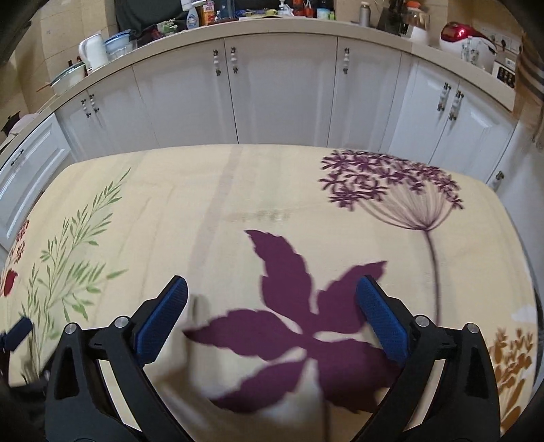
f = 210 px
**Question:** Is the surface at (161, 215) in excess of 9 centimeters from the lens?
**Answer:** Yes

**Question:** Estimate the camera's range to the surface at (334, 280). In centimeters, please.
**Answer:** The camera is 12.5 centimeters from the surface at (334, 280).

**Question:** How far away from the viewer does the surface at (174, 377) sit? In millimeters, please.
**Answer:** 87 millimeters or so.

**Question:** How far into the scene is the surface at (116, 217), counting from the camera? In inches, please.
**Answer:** The camera is 6.6 inches from the surface at (116, 217).

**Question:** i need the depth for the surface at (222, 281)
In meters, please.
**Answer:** Its depth is about 0.128 meters.

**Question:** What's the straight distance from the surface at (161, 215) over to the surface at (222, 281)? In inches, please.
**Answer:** About 3.4 inches.

